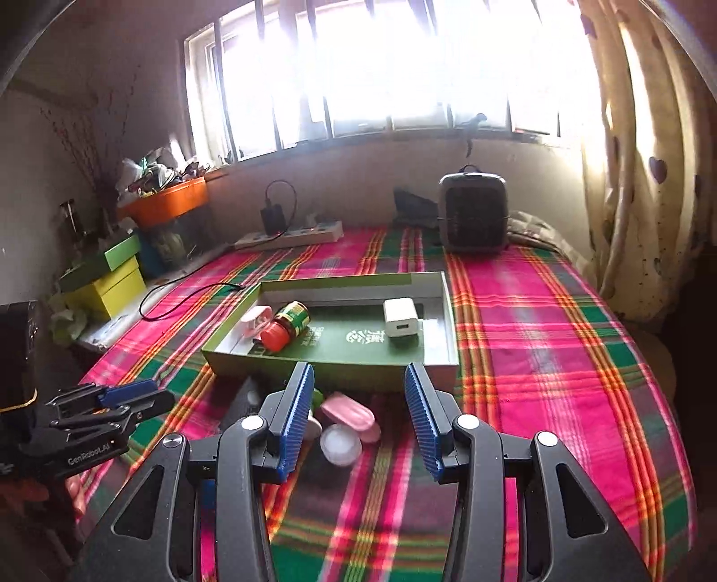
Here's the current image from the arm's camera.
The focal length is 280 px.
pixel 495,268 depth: 38.0 cm
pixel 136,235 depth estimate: 49.5 cm
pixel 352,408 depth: 18.7 cm
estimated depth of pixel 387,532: 12.3 cm
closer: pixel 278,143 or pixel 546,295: Pixel 546,295
